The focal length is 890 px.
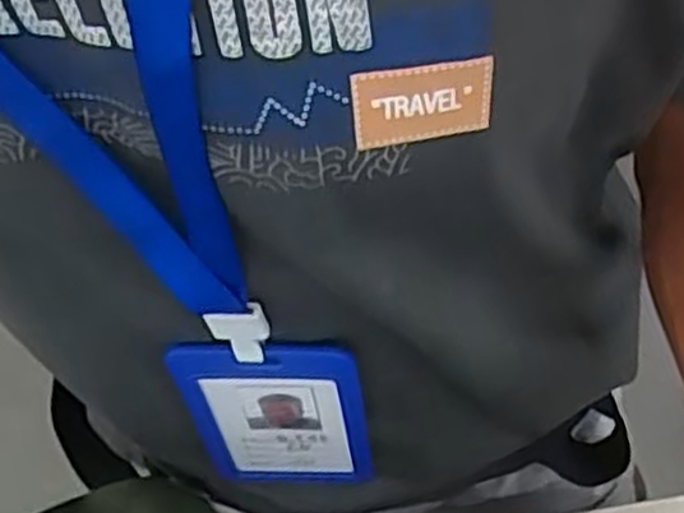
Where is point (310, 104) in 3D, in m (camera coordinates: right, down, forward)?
(-0.007, -0.035, 0.208)

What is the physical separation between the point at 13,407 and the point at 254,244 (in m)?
1.393

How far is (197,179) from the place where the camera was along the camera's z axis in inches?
9.43

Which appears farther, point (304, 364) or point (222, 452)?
point (222, 452)

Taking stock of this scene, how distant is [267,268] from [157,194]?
0.135 ft

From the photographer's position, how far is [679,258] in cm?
33.0

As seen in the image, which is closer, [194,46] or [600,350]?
[194,46]

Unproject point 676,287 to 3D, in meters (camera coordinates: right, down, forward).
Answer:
(0.130, 0.012, 0.333)

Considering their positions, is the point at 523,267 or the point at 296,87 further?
the point at 523,267

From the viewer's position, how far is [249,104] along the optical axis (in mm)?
208

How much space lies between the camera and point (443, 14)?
0.648 feet

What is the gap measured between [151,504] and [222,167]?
23.2cm

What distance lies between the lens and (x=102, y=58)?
21.0 cm

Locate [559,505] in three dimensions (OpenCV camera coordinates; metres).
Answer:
(0.149, 0.172, 0.597)

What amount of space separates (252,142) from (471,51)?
0.056 metres

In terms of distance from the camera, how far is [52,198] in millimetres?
258

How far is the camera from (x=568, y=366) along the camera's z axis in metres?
0.383

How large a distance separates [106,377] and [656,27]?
0.239 m

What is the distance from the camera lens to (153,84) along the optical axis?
21.1 cm

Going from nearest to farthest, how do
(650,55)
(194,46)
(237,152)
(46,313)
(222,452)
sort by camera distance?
(194,46), (237,152), (650,55), (46,313), (222,452)

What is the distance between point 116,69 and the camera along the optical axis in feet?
0.696

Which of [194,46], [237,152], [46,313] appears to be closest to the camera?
[194,46]

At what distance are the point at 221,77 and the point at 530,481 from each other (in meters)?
0.380
